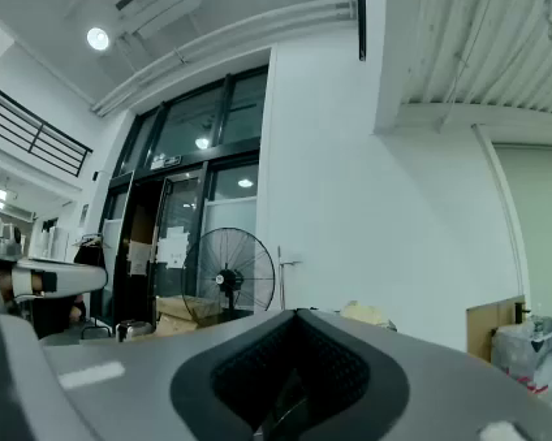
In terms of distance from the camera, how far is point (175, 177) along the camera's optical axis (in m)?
2.69

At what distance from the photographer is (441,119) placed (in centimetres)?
134.1

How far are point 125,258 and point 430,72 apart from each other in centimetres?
445.5

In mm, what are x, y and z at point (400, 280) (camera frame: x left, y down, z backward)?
(-904, 448, -1247)

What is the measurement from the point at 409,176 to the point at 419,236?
51.4 cm

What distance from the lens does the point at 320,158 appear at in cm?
171.8

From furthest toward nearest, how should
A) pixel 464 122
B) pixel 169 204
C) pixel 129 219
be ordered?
pixel 129 219 > pixel 169 204 > pixel 464 122

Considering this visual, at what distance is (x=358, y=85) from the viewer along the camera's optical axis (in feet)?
5.93

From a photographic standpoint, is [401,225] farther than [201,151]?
No

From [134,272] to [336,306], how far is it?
3054 mm

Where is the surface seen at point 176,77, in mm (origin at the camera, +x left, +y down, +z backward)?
(1986, -2736, -3147)

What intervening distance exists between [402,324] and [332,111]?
2.04 metres

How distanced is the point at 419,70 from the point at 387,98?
43.3 cm

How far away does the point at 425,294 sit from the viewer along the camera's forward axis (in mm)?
1154

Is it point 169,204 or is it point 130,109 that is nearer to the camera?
point 169,204

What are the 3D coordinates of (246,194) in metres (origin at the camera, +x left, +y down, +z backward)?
(0.347, -0.306, -2.312)

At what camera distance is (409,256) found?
4.148 ft

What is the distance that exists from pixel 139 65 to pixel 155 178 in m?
2.61

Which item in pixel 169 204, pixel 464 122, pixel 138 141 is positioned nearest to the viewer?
pixel 464 122

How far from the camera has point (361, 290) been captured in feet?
4.36

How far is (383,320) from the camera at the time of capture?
65.8cm

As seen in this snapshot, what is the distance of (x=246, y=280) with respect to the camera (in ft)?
5.07

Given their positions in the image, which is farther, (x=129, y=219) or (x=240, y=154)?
(x=129, y=219)
